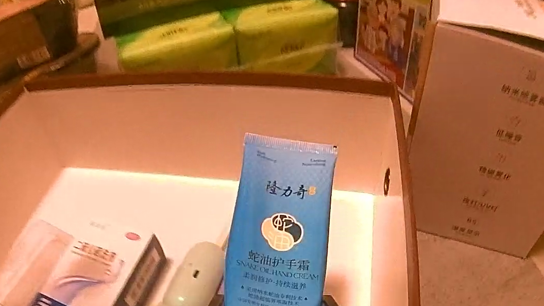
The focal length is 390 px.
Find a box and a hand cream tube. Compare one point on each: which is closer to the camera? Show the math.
Box: pixel (518, 96), depth ≈ 19.5 cm
Hand cream tube: pixel (277, 242), depth ≈ 13.8 cm
Comparison: 13.8 < 19.5
Answer: hand cream tube
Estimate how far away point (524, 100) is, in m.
0.195
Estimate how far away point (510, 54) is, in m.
0.179
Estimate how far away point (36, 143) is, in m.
0.338
